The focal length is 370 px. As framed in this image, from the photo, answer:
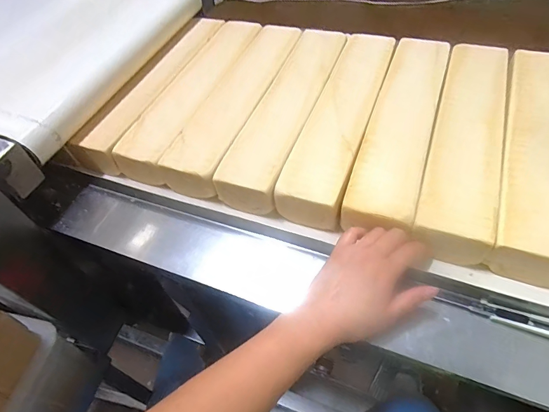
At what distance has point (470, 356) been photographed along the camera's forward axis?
0.343 metres

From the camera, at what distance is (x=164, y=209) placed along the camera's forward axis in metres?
0.488

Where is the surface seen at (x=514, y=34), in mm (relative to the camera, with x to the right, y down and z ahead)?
(1395, -1000, 2165)

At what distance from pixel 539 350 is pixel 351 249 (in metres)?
0.188

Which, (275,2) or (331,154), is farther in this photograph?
(275,2)

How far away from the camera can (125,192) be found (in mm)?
507

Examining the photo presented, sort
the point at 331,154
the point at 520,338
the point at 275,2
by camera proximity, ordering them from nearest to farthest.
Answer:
the point at 520,338, the point at 331,154, the point at 275,2

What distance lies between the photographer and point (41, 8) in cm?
66.0

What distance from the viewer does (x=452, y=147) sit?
17.33 inches

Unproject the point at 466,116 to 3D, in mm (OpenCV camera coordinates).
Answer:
(243, -114, 470)

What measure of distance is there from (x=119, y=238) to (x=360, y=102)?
0.357 meters

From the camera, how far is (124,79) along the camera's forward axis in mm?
577

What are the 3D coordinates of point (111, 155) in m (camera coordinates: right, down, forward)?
(-0.219, -0.068, 0.501)

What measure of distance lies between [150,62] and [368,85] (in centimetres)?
35.6

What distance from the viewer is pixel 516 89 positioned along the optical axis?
1.617 feet

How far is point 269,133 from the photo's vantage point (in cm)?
48.0

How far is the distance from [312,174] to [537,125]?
0.922 ft

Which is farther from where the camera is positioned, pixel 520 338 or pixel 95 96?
pixel 95 96

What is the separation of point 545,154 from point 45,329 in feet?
2.187

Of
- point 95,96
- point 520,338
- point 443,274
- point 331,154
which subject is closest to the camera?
point 520,338

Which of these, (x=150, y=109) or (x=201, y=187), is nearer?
(x=201, y=187)

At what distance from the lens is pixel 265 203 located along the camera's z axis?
1.473 ft

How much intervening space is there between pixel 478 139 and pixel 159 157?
391 mm
